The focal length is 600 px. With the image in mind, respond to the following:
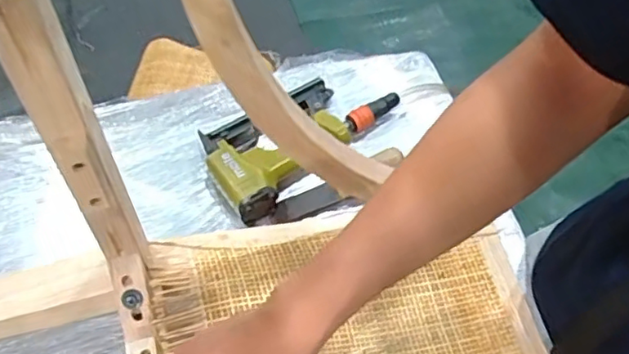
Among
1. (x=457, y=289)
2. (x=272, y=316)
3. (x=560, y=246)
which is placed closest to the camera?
(x=272, y=316)

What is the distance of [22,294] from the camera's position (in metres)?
0.554

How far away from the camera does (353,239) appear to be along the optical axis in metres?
0.408

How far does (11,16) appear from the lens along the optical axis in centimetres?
31.8

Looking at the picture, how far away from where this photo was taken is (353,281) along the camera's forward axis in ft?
1.316

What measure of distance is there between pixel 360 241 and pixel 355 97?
41.9 centimetres

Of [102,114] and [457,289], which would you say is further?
[102,114]

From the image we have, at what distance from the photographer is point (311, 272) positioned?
410 millimetres

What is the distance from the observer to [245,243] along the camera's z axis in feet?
1.964

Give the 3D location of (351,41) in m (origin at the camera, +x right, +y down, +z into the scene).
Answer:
(0.116, -0.430, 1.946)

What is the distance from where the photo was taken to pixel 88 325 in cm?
61.1

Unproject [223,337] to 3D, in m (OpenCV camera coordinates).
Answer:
(-0.065, 0.114, 0.419)

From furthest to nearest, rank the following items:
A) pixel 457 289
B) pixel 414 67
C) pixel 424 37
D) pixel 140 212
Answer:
pixel 424 37 → pixel 414 67 → pixel 140 212 → pixel 457 289

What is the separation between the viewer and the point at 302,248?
1.982 ft

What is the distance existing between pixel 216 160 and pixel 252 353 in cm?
32.8

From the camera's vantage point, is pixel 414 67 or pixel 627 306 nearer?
pixel 627 306

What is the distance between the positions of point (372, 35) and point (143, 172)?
4.479 ft

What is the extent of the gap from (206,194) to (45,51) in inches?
14.72

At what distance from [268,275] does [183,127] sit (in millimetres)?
276

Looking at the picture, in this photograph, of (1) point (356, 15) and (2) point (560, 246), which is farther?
(1) point (356, 15)

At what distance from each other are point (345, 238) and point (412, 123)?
0.409 metres

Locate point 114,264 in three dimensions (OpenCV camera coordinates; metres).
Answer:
(-0.175, 0.076, 0.514)

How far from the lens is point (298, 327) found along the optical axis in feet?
1.308
